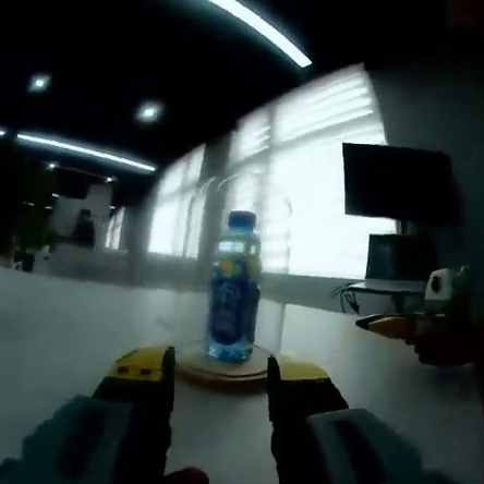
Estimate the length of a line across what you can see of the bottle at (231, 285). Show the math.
Physical size ≈ 6.6 cm
Edges: (210, 285), (259, 287)
Size in pixels = √((259 - 210)² + (287 - 285)²) = 49 px
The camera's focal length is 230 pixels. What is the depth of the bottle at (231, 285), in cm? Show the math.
Distance from the camera = focal length × physical size / size in pixels = 230 × 6.6 / 49 = 31.0 cm
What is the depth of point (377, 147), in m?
0.856
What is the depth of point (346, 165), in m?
0.919
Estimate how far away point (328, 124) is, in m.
1.596
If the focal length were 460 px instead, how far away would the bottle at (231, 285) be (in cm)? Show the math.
Distance from the camera = focal length × physical size / size in pixels = 460 × 6.6 / 49 = 62.0 cm
